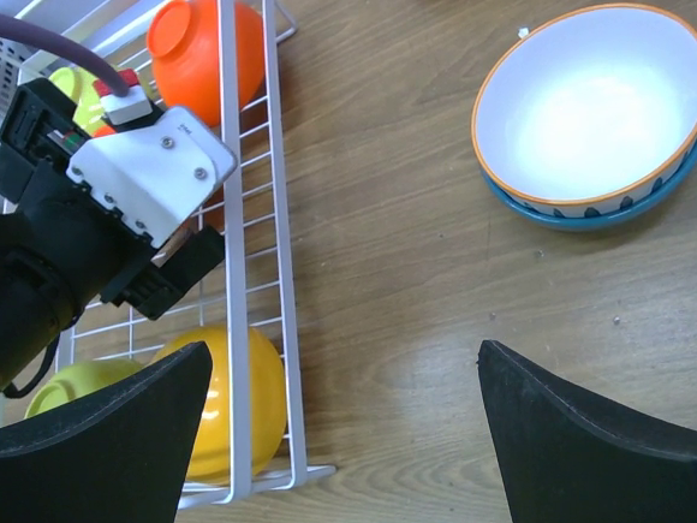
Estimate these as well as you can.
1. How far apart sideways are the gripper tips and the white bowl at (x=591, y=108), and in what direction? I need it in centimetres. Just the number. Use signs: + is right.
12.7
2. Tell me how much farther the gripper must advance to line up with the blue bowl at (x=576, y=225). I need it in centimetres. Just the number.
10.3
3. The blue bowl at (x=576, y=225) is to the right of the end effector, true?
yep
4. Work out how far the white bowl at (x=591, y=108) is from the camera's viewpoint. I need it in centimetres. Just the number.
24.4
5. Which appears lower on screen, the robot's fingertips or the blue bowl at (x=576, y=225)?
the robot's fingertips
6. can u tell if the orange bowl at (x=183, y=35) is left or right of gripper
left
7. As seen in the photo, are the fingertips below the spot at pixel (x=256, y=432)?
nope
